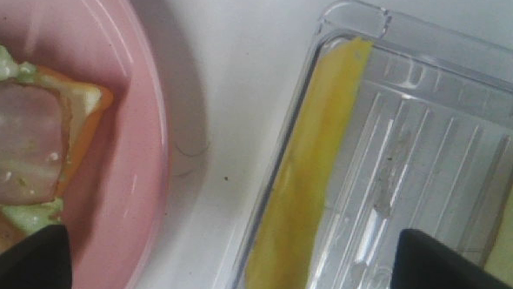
1. How far in front of the end effector tip, along its axis, is the pink plate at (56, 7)?
Roughly 3.4 in.
2. need to line up on the pink plate, how much each way
Left: 2.8 in, then up: 2.4 in.
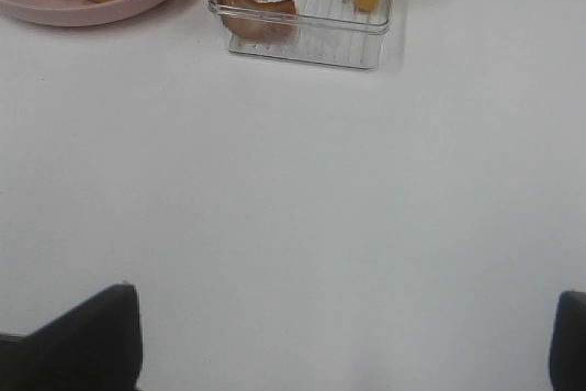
3. How far in front of the end effector tip, along its axis, is the pink plate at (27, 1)?
Roughly 14.3 in.
4. need to line up on the pink plate, how much each way
Left: 9.7 in, then up: 2.0 in.
